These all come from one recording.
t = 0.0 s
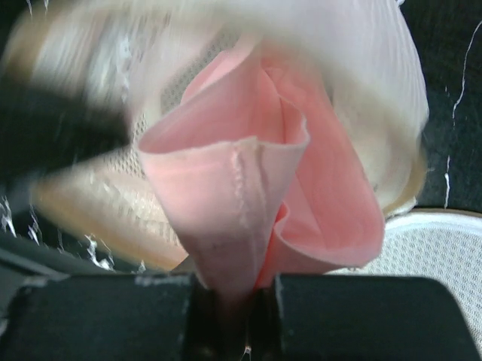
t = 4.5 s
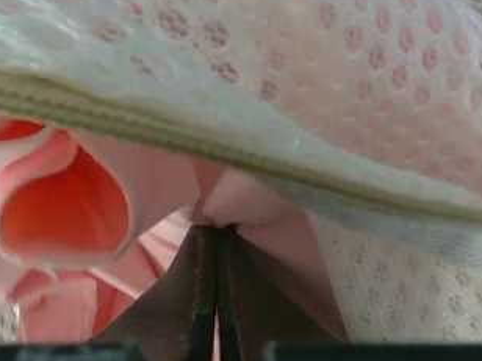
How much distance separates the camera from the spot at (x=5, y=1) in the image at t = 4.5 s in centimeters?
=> Approx. 7.6 centimetres.
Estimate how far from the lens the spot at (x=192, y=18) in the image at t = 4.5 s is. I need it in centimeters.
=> Approx. 8.8 centimetres.
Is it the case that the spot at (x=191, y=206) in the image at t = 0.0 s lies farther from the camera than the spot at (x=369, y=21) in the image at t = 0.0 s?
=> Nope.
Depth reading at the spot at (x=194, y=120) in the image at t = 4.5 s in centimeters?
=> Approx. 8.1 centimetres.
